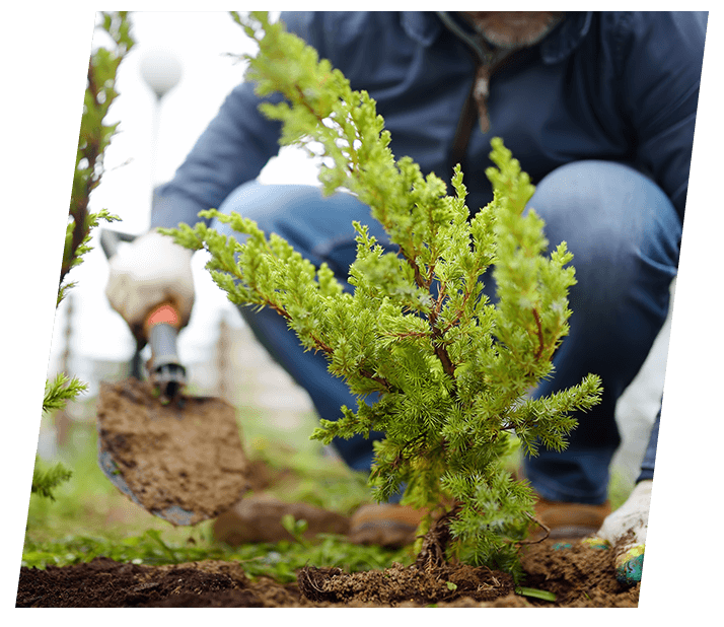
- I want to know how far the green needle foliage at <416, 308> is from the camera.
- I'd estimate 28.5in.
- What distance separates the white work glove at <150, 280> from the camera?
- The white work glove at <150, 280> sits about 36.4in away.
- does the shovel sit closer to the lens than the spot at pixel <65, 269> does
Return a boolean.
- false
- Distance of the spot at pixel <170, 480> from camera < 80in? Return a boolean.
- true
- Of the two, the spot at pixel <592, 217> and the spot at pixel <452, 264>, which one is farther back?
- The spot at pixel <592, 217> is farther.
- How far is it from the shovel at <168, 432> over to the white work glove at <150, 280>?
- approx 7.8in
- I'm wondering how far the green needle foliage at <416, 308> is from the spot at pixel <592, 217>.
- Best guess: 13.5in.
